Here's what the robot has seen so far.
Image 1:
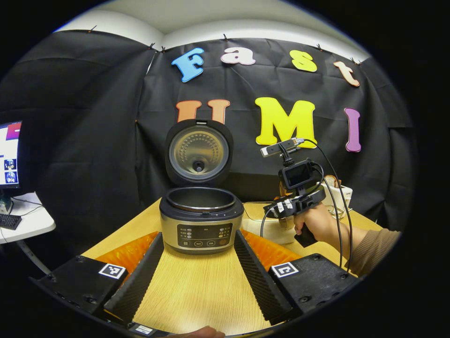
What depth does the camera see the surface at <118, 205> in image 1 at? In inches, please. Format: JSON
{"value_in": 27.5}
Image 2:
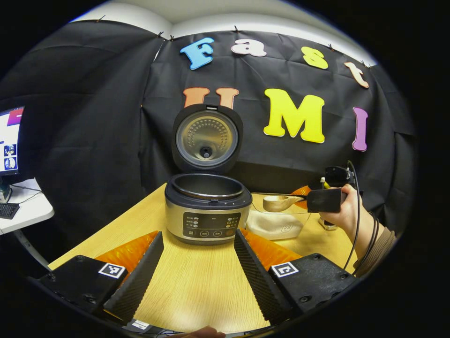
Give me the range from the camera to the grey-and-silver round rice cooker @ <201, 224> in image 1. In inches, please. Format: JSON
{"value_in": 10.5}
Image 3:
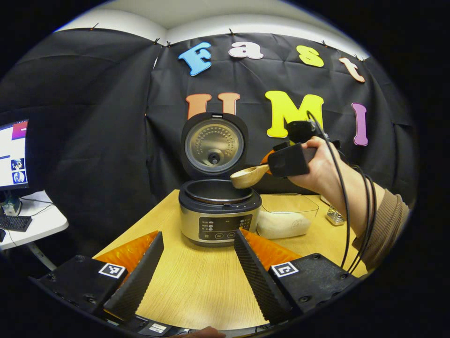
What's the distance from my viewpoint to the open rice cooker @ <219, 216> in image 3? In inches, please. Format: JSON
{"value_in": 11.1}
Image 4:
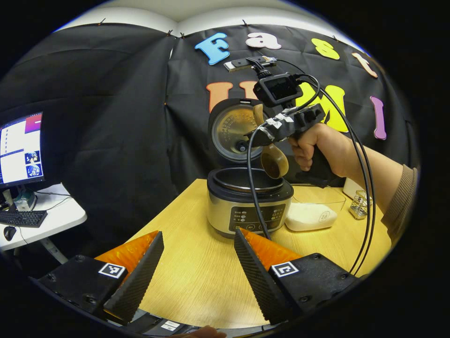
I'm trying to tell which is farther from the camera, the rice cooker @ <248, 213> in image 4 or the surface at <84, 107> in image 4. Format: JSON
{"value": "surface at <84, 107> in image 4"}
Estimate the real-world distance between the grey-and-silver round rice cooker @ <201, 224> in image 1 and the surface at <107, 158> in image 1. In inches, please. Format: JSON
{"value_in": 28.9}
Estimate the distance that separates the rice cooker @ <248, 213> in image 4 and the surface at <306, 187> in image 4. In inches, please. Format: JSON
{"value_in": 23.5}
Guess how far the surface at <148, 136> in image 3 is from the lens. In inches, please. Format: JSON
{"value_in": 31.5}
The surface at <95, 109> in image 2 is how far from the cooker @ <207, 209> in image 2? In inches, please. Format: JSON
{"value_in": 32.1}
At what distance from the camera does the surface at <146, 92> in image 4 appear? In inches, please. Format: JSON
{"value_in": 26.7}
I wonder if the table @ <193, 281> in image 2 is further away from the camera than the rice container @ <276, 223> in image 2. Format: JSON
{"value": false}
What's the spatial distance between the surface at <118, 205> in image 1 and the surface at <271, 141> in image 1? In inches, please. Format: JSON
{"value_in": 37.8}
